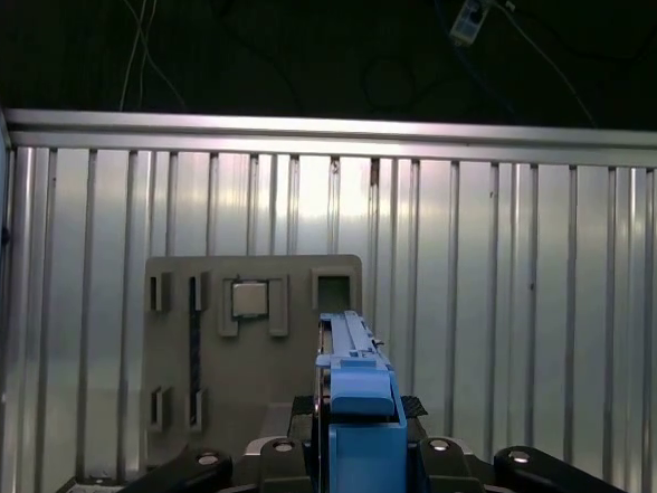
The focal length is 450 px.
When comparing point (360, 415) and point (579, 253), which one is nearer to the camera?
point (360, 415)

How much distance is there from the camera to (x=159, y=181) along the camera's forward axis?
0.436m

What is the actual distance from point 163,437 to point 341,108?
104.7 centimetres

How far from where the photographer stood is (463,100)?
1.282m

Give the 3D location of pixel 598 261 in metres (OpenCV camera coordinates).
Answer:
(0.272, 0.015, 0.447)

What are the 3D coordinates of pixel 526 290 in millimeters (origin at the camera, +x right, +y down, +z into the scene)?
(199, 44, 444)

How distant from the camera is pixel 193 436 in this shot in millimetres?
417

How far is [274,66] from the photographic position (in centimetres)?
126.7

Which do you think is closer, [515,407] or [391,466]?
[391,466]

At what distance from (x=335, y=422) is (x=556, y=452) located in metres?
0.416

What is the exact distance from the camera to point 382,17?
127.6 cm

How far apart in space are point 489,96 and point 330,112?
1.534ft

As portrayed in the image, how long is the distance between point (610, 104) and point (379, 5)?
2.435 ft

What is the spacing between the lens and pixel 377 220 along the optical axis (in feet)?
1.451

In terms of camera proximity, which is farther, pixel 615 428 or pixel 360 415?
pixel 615 428

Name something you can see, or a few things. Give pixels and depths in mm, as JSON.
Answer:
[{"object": "disk", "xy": [354, 404], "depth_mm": 124}]

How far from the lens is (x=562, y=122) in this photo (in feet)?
4.252

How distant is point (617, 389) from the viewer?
443 millimetres
